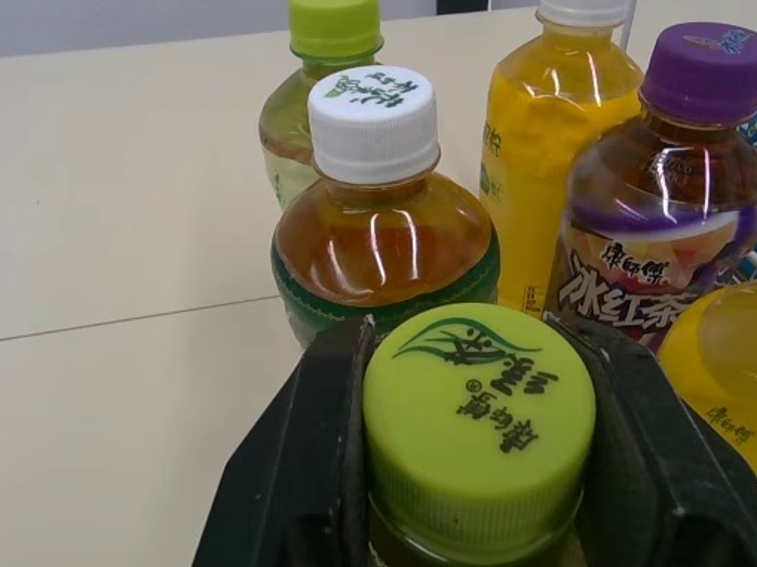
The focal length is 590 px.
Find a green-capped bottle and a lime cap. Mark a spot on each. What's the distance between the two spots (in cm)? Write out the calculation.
Green-capped bottle: at (483, 402), depth: about 7.4 cm
Lime cap: at (334, 12), depth: about 17.8 cm
Offset across the image: about 10.2 cm
Depth offset = 17.8 - 7.4 = 10.4 cm
Distance = sqrt(offset across the image^2 + depth offset^2) = sqrt(10.2^2 + 10.4^2) = 14.6 cm
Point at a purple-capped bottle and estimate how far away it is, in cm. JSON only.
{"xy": [673, 195], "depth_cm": 15.7}
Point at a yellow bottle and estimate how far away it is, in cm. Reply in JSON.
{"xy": [567, 83], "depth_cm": 20.5}
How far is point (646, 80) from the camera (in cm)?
16.0
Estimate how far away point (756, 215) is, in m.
0.159
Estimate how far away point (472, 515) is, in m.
0.066
